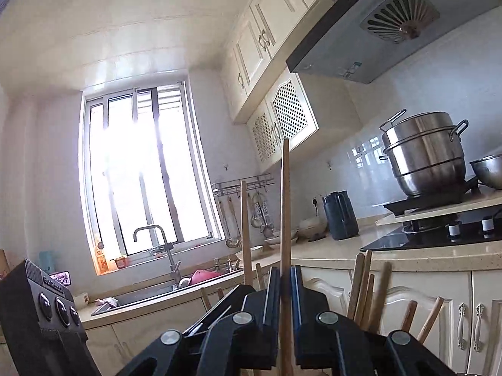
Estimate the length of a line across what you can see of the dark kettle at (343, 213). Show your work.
Physical span ≈ 12.9 cm
Edge pixels: (327, 218), (353, 211)
Span in the image = √((353 − 327)² + (218 − 211)²) = 27 px
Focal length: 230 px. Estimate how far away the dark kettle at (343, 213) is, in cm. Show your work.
Depth = focal length × physical span ÷ span in the image = 230 × 12.9 ÷ 27 = 109.9 cm
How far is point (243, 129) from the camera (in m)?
1.66
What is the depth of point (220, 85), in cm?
162.7
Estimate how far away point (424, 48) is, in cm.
69.1
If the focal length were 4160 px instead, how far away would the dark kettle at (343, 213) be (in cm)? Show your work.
Depth = focal length × physical span ÷ span in the image = 4160 × 12.9 ÷ 27 = 1987.6 cm
